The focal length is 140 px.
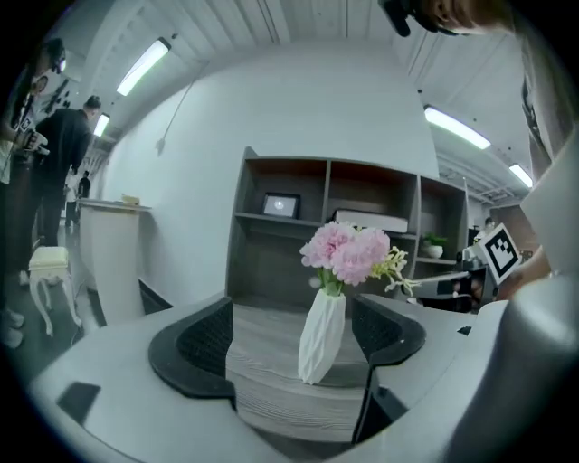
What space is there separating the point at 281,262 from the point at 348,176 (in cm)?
43.5

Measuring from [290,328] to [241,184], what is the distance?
1.698 ft

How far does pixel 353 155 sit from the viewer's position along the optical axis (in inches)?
21.04

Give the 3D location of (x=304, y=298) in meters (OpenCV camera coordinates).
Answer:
(0.051, 0.279, 0.526)

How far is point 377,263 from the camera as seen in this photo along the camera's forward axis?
0.457 feet

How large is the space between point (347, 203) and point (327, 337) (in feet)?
1.516

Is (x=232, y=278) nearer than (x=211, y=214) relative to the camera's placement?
Yes

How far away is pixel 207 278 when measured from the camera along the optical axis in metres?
0.644

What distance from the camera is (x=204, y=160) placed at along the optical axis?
676 mm

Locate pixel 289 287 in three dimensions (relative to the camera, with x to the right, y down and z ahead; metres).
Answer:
(-0.008, 0.231, 0.537)

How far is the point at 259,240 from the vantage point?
0.561 meters

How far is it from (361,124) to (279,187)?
0.525 meters

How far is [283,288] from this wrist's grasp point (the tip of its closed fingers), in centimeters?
47.0

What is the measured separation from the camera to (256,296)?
0.550 m

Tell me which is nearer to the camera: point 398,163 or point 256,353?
point 256,353

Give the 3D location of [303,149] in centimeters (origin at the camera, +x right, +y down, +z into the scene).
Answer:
(5.4, -37.8, 57.7)

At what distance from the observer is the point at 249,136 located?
24.83 inches

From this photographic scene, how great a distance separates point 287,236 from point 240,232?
0.183 m

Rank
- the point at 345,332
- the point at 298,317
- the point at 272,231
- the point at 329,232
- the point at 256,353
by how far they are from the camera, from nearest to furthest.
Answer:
the point at 329,232
the point at 256,353
the point at 345,332
the point at 298,317
the point at 272,231

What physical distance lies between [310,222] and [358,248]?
11.12 inches

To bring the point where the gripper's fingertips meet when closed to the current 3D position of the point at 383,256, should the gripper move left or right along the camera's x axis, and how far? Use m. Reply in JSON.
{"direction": "right", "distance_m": 0.096}

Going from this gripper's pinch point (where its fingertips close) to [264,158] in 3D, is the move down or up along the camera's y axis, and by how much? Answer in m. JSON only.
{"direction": "up", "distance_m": 0.310}

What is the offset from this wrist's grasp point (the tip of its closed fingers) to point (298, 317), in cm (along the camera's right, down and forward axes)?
(1.8, 26.0, 33.4)

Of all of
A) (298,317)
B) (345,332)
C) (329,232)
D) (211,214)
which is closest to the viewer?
(329,232)

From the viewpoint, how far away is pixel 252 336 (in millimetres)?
316

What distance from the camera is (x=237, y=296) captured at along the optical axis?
510 millimetres

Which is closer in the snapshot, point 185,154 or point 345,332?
point 345,332
